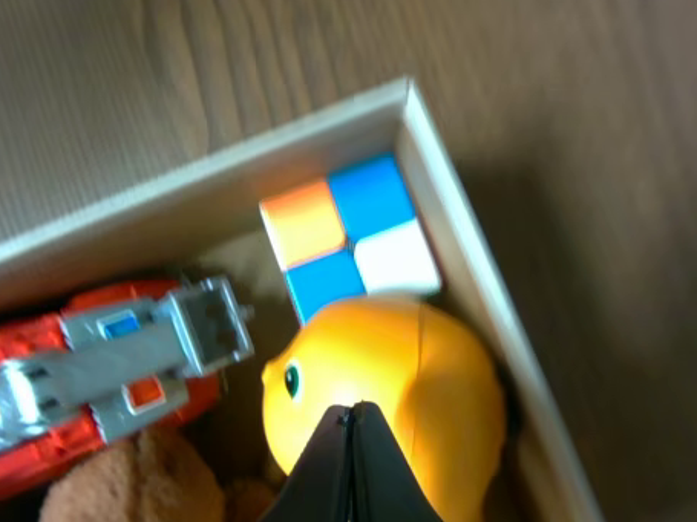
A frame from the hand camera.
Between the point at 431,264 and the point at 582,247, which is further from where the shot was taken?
the point at 582,247
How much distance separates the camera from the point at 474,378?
5 inches
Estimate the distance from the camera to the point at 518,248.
9 inches
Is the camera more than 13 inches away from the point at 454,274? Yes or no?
no
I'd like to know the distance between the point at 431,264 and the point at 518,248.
3 inches
